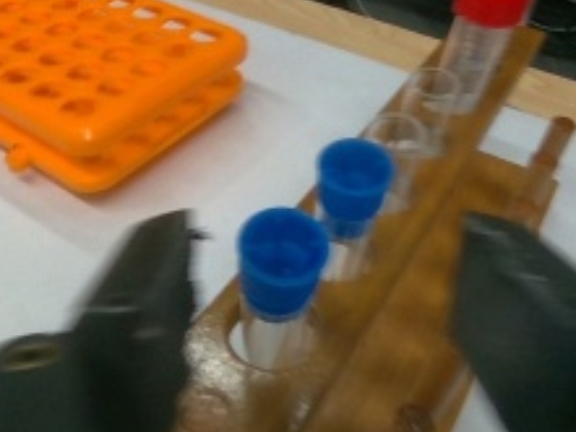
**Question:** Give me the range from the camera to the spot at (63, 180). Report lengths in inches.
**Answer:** Its depth is about 10.6 inches.

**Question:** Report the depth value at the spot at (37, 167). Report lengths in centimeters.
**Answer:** Depth: 28.1 centimeters.

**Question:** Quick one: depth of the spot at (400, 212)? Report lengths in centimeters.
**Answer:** I'd estimate 16.4 centimeters.

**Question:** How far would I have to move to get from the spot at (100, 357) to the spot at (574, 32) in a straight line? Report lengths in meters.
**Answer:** Roughly 2.033 meters in a straight line.

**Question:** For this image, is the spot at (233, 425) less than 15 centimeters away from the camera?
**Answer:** yep

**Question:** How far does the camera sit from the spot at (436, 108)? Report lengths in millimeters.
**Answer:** It's roughly 187 millimeters from the lens.

